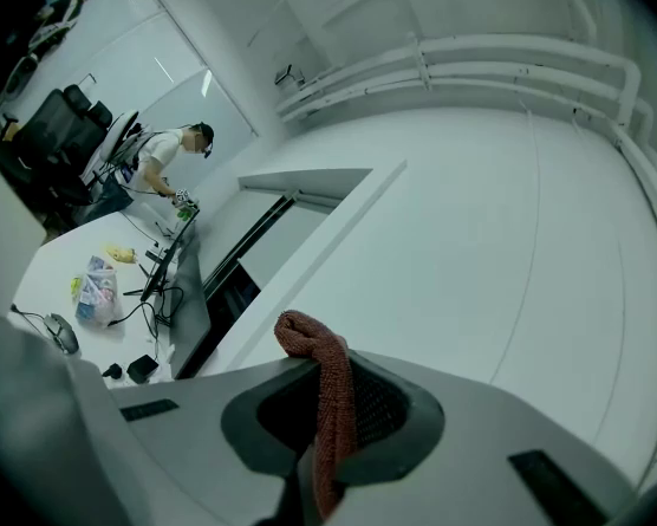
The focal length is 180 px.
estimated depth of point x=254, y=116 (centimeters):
190.2
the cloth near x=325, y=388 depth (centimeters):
8.6
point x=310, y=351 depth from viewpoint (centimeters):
9.4
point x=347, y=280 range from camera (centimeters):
43.9
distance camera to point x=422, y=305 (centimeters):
32.1
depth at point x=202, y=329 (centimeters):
42.5
